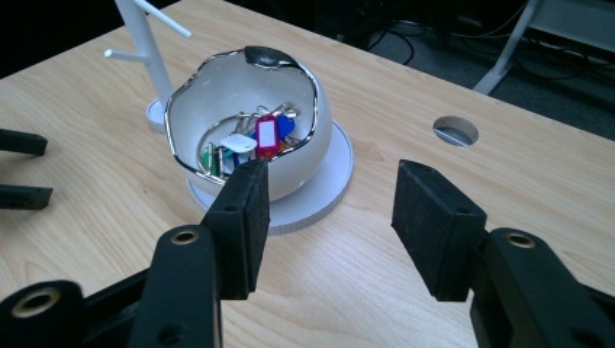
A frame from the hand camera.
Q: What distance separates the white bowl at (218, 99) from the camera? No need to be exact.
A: 30 cm.
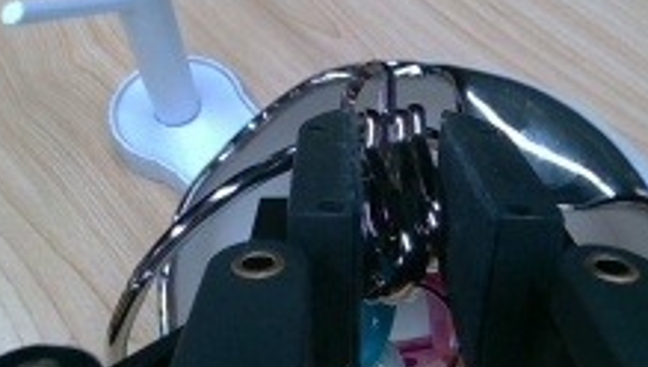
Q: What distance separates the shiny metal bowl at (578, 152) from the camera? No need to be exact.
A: 14 cm.
